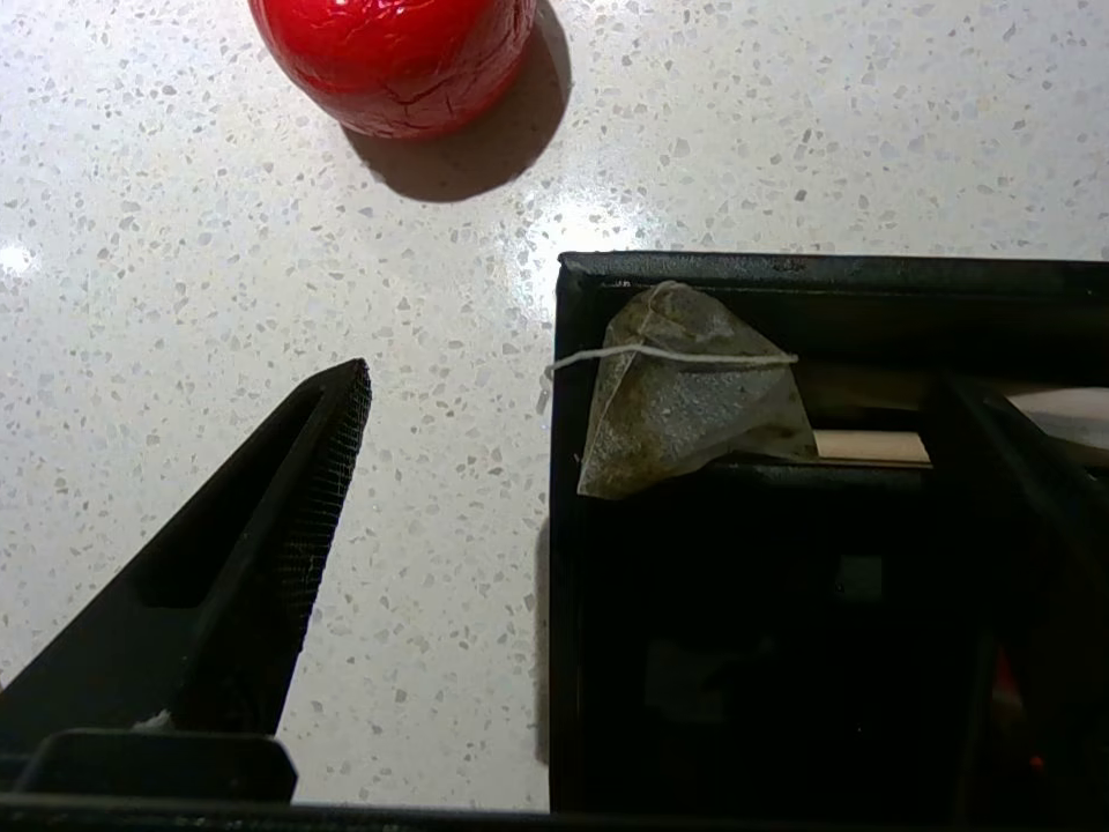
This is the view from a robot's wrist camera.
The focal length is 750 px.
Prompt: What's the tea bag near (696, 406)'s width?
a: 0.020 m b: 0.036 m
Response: b

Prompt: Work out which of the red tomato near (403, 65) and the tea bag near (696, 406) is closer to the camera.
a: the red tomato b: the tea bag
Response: b

